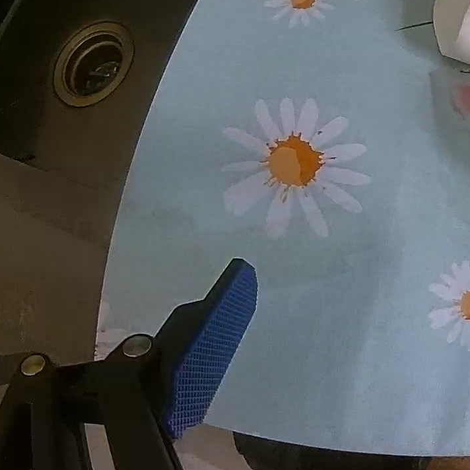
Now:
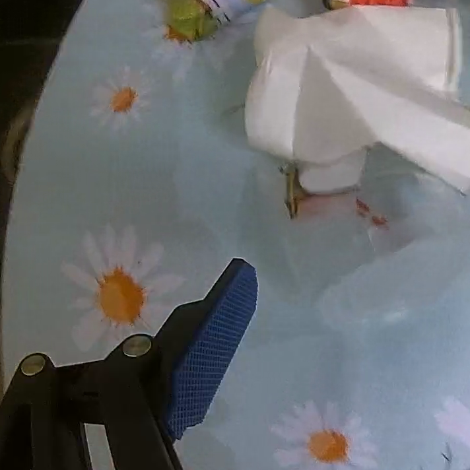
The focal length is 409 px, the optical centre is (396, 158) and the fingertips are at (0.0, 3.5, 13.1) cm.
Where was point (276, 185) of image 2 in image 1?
[455, 84]
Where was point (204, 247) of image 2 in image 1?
[388, 126]
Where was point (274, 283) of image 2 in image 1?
[450, 159]
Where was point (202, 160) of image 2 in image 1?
[384, 58]
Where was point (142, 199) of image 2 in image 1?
[326, 80]
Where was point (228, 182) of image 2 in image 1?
[410, 78]
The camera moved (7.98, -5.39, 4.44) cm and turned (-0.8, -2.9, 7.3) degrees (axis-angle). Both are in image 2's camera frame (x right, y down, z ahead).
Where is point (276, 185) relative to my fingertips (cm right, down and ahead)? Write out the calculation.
Match in image 1: (455, 84)
Lens distortion: small
With the camera's turn undone = (455, 84) rotated by (0.8, 2.9, -7.3) degrees = (466, 69)
Disparity in x = 466 − 276 = 190 px
Pixels from centre = 466 − 396 = 70 px
Depth = (focal length × move right − pixels from centre × move ahead) / disparity = (409 × 7.98 − 70 × 4.44) / 190 = (3263.82 − 310.8) / 190 = 2953.02 / 190 = 15.5 cm
Right of the camera ≈ -4.7 cm
Down from the camera ≈ 1.0 cm
Offset = (right, down, depth) − fingertips = (-4.7, 1.0, 15.5) − (0.0, 3.5, 13.1) = (-4.7, -2.5, 2.4) cm
Would the fingertips close on that exact spot? no
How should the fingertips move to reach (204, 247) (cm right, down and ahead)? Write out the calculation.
Match in image 1: (388, 126)
Lens distortion: too large to triangulate
Estimated depth ≈ 14.8 cm
Right of the camera ≈ -7.7 cm
Down from the camera ≈ 3.6 cm
Offset = (right, down, depth) − fingertips = (-7.7, 3.6, 14.8) − (0.0, 3.5, 13.1) = (-7.7, 0.1, 1.7) cm
Would the fingertips close on that exact spot? no
